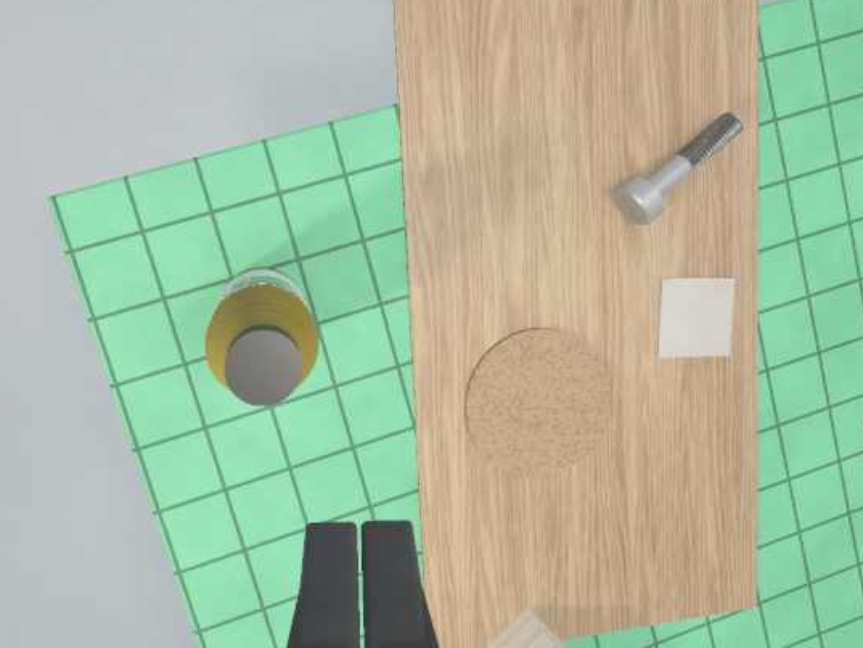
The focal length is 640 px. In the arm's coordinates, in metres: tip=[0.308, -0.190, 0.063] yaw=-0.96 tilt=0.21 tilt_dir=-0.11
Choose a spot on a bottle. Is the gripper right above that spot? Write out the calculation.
Bottle: pixel (262, 346)
Going straight down, the gripper lands at: (301, 359)
Gap right in the picture ≈ -0.016 m
Gap up in the picture ≈ 0.011 m
Picture right, in the arm's axes = (cos(yaw), sin(yaw)) = (cos(-0.96), sin(-0.96)) = (0.574, -0.819)
Picture up, in the arm's axes = (-sin(yaw), cos(yaw)) = (0.819, 0.574)
Move = gap right × picture right + gap up × picture up = -0.016 × (0.574, -0.819) + 0.011 × (0.819, 0.574) = (0.000, 0.019) m
New position = tip + move = (0.308, -0.190) + (0.000, 0.019) = (0.308, -0.171) m
Distance to move = √(0.000² + 0.019²) = 0.019 m
Lined up (within 0.02 m)? 0.019 < 0.02, so yes
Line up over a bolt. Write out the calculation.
Bolt: pixel (648, 192)
Going straight down, the gripper lands at: (301, 359)
Gap right in the picture ≈ 0.214 m
Gap up in the picture ≈ 0.067 m
Picture right, in the arm's axes = (cos(yaw), sin(yaw)) = (cos(-0.96), sin(-0.96)) = (0.574, -0.819)
Picture up, in the arm's axes = (-sin(yaw), cos(yaw)) = (0.819, 0.574)
Move = gap right × picture right + gap up × picture up = 0.214 × (0.574, -0.819) + 0.067 × (0.819, 0.574) = (0.178, -0.137) m
New position = tip + move = (0.308, -0.190) + (0.178, -0.137) = (0.486, -0.327) m
Distance to move = √(0.178² + (-0.137)²) = 0.225 m
Lined up already (within 0.02 m)? 0.225 ≥ 0.02, so no
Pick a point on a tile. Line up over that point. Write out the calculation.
Tile: pixel (695, 317)
Going straight down, the gripper lands at: (301, 359)
Gap right in the picture ≈ 0.267 m
Gap up in the picture ≈ -0.016 m (measured in the arm's xy plane; from this camera angle, the point appears above the landing spot)
Picture right, in the arm's axes = (cos(yaw), sin(yaw)) = (cos(-0.96), sin(-0.96)) = (0.574, -0.819)
Picture up, in the arm's axes = (-sin(yaw), cos(yaw)) = (0.819, 0.574)
Move = gap right × picture right + gap up × picture up = 0.267 × (0.574, -0.819) + (-0.016) × (0.819, 0.574) = (0.140, -0.228) m
New position = tip + move = (0.308, -0.190) + (0.140, -0.228) = (0.448, -0.418) m
Distance to move = √(0.140² + (-0.228)²) = 0.268 m
Lined up already (within 0.02 m)? 0.268 ≥ 0.02, so no
